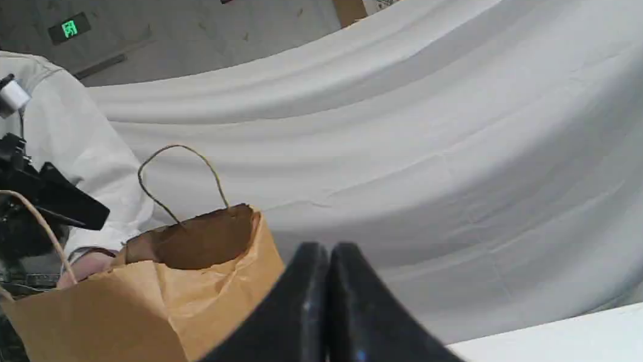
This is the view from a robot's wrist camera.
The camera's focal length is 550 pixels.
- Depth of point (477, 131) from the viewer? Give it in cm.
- It's 121.2 centimetres away.
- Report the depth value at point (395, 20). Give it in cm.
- Point (395, 20) sits about 122.5 centimetres away.
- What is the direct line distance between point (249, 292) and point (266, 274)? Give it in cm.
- Around 2.8 centimetres.
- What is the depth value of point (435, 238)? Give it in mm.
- About 1297 millimetres.
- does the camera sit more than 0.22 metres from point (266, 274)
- yes
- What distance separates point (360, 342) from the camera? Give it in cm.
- About 7.8 centimetres.
